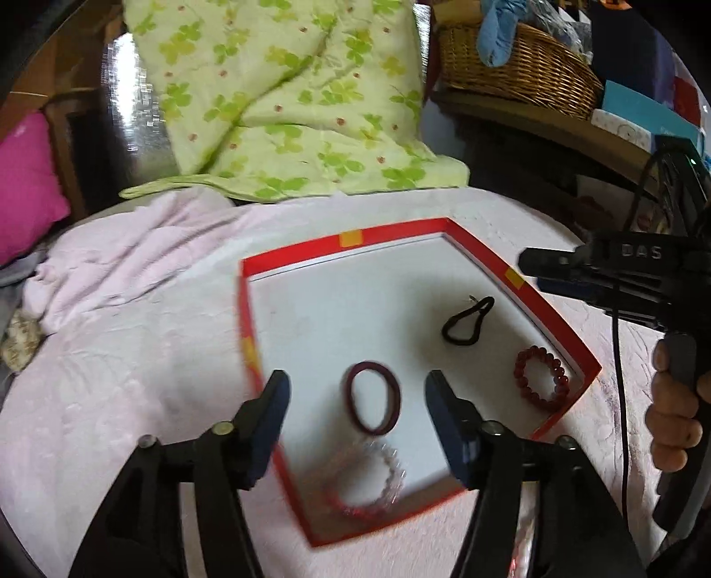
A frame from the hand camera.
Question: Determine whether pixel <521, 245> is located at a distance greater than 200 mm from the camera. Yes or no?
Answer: yes

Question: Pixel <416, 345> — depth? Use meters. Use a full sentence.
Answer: The z-distance from the camera to pixel <416, 345> is 0.222 m.

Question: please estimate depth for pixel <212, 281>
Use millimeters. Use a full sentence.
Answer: The camera sees pixel <212, 281> at a depth of 308 mm.

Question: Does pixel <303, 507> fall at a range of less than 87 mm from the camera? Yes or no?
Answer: no

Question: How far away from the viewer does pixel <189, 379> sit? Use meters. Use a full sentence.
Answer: In camera coordinates, pixel <189, 379> has a depth of 0.198 m.

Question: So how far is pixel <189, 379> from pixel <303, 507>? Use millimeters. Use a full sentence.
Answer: The distance separating pixel <189, 379> and pixel <303, 507> is roughly 143 mm.

